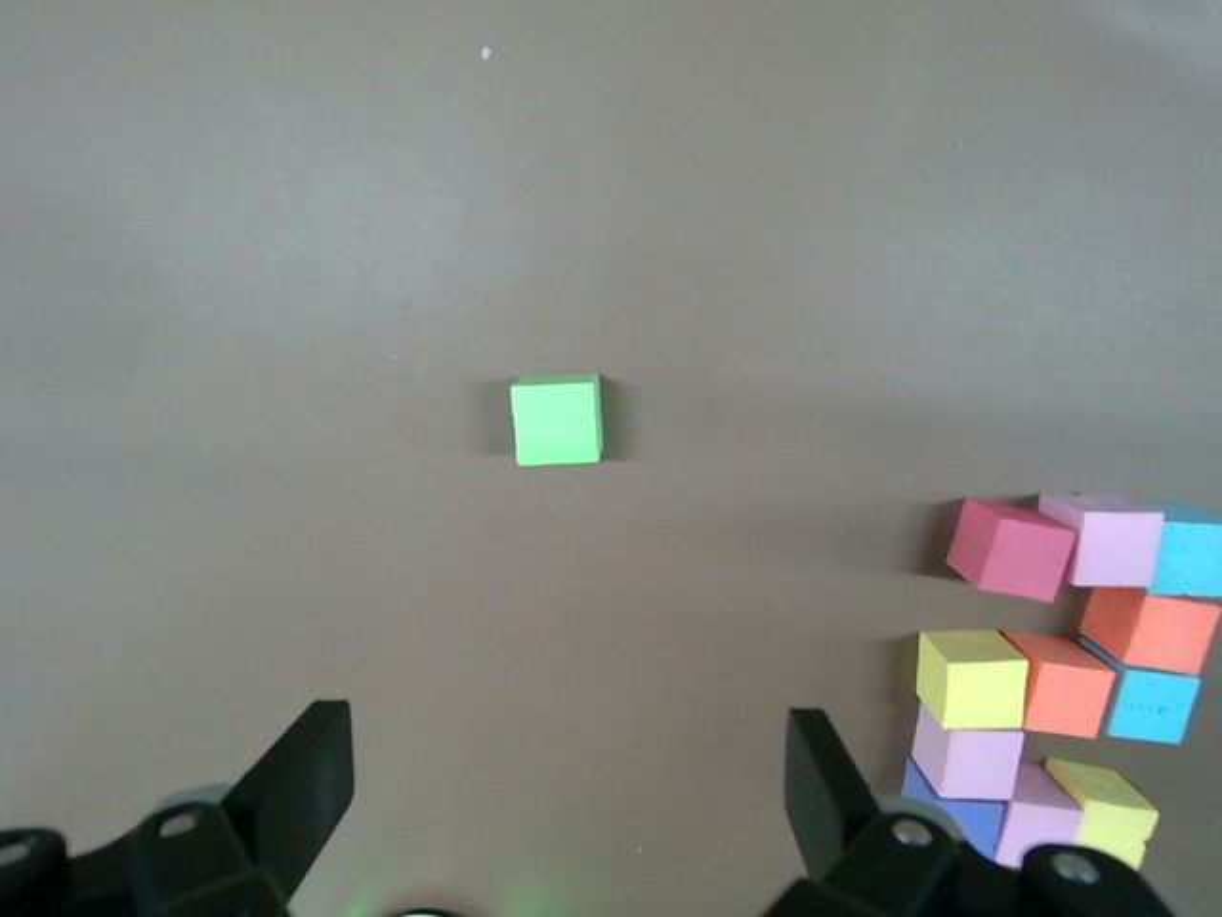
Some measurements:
(1) Does the green cube fit in 0.04 meters of space side to side?
Solution: No
(2) For this image, determine the depth of the green cube.
Solution: About 0.542 meters
